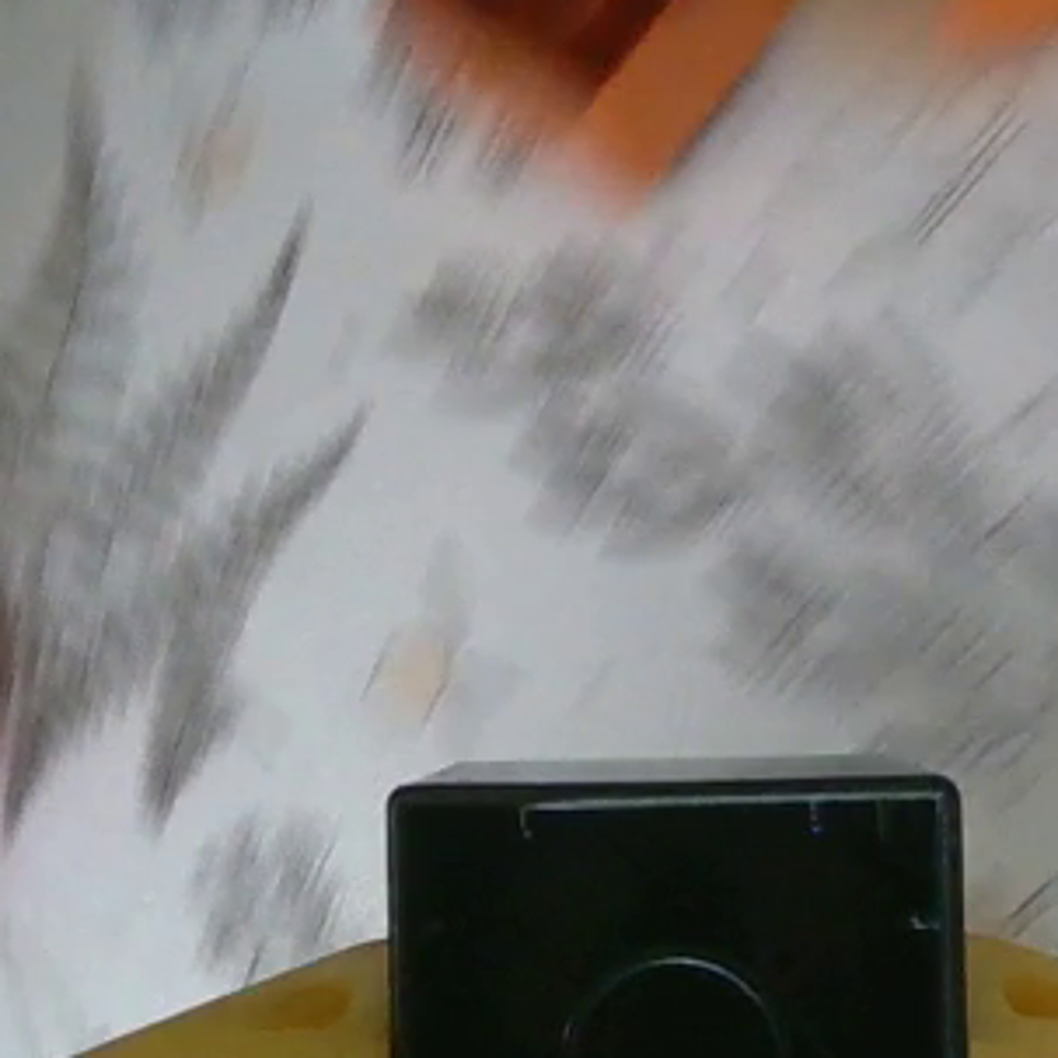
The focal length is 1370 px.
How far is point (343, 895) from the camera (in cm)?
14.4
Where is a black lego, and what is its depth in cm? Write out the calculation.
Location: (682, 1056)
Edges: (392, 1045), (965, 1045)
Apparent size = 965 - 392 = 573 px
Real size: about 3.1 cm
Distance from the camera = focal length * real size / apparent size = 1370 * 3.1 / 573 = 7.4 cm
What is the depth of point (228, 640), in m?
0.155
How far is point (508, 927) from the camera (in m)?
0.075
